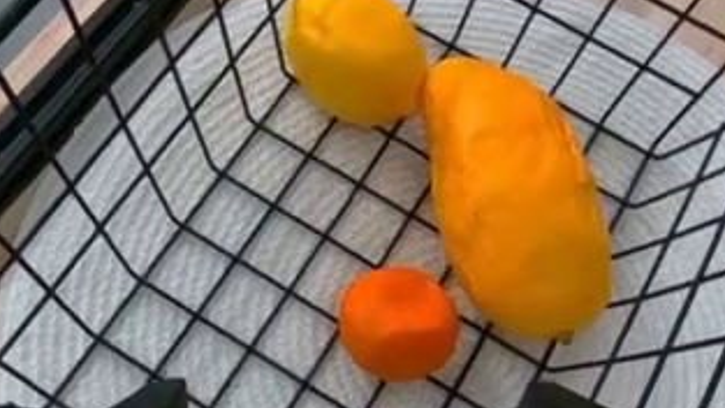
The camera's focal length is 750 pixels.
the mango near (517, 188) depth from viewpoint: 26.9 cm.
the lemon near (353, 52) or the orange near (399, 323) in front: The orange.
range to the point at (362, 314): 26.6 cm.
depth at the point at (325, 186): 32.5 cm.
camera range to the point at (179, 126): 29.6 cm.
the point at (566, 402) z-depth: 9.7 cm.
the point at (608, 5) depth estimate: 36.0 cm.
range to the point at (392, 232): 32.0 cm.
